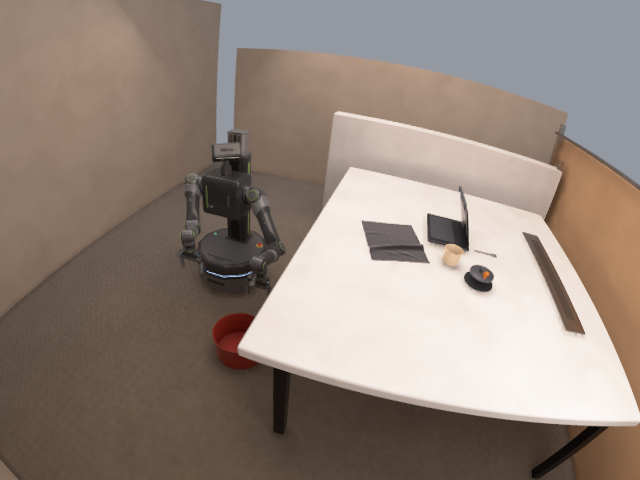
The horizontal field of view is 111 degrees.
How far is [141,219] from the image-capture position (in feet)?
9.745

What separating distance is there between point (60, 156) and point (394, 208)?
99.77 inches

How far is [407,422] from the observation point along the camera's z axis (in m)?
1.552

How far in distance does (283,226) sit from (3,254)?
8.120ft

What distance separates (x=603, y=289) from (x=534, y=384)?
1197 millimetres

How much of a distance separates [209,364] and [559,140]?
3.359 meters

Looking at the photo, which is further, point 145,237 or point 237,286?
point 145,237

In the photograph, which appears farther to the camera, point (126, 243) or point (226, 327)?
point (126, 243)

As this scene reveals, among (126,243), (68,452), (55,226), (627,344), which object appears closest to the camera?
(68,452)

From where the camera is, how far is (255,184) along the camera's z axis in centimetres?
390.3

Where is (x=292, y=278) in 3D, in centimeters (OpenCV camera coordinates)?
(-11.2, 15.7, 134.5)

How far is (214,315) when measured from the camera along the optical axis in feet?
6.815

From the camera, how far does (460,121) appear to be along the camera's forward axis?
3.250 metres

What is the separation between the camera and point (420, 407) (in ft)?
5.369

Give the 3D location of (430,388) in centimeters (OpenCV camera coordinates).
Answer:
(35.1, 47.2, 94.1)

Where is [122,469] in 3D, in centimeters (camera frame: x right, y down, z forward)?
(-93.5, 108.7, 110.4)

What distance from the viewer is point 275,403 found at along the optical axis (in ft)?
4.196

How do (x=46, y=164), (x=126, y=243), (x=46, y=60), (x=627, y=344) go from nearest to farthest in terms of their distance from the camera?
(x=627, y=344) → (x=46, y=60) → (x=46, y=164) → (x=126, y=243)

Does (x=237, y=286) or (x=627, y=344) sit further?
(x=237, y=286)

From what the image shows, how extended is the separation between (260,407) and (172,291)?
1.112 meters

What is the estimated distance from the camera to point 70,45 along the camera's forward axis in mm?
1688

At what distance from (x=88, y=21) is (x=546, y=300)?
3.588 metres

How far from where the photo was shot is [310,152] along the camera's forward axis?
3.929 meters
